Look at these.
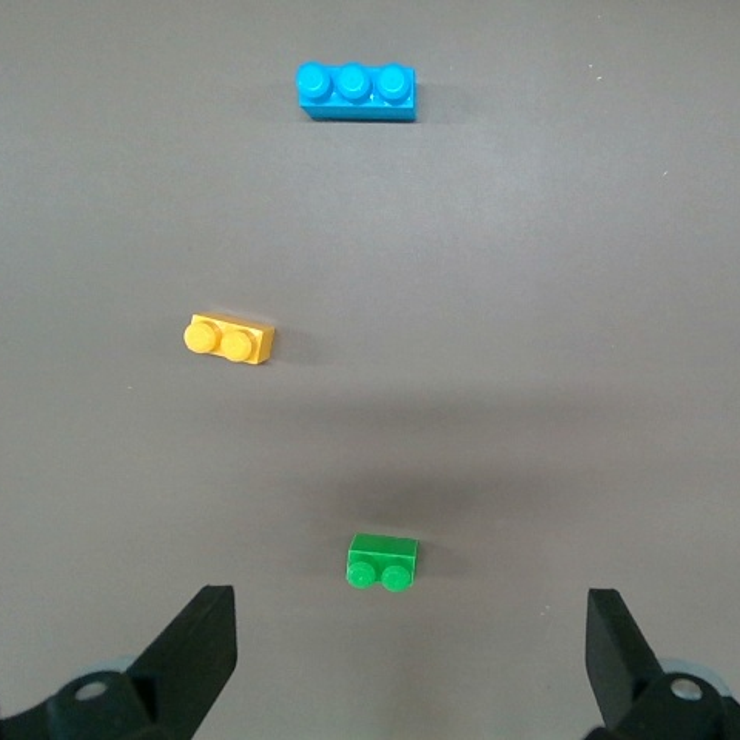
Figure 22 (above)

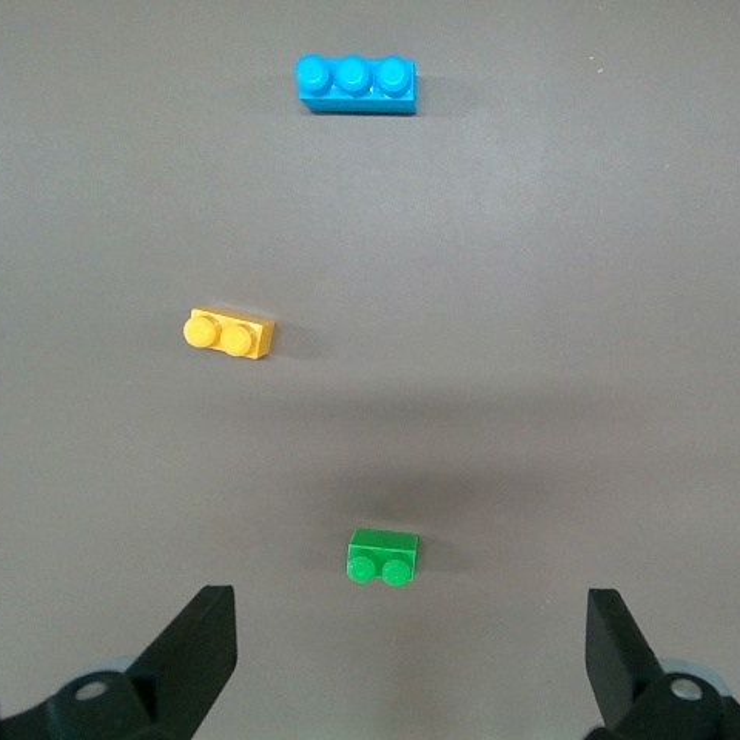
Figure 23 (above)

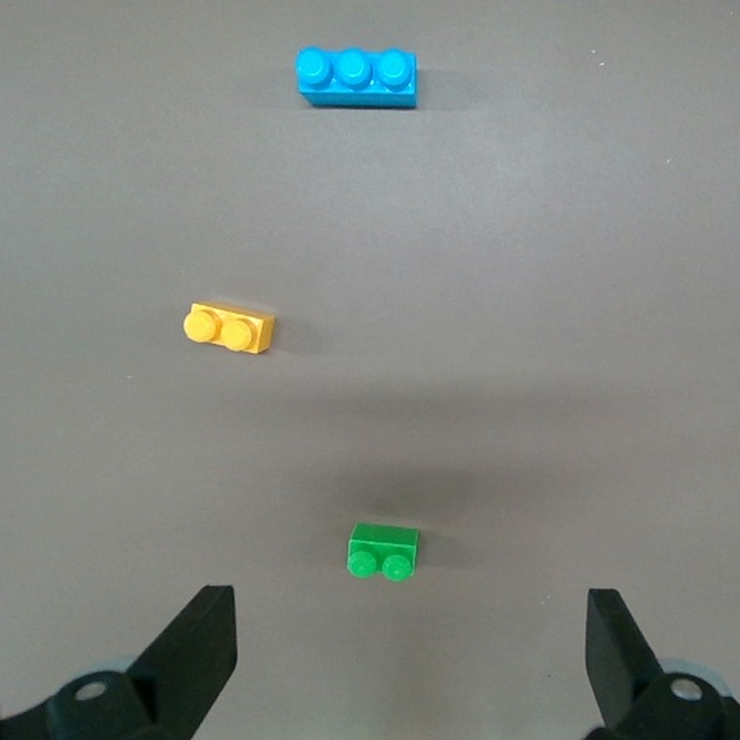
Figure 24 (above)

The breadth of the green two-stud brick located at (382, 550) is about 6.4 cm.
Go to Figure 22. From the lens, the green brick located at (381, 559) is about 55.4 cm away.
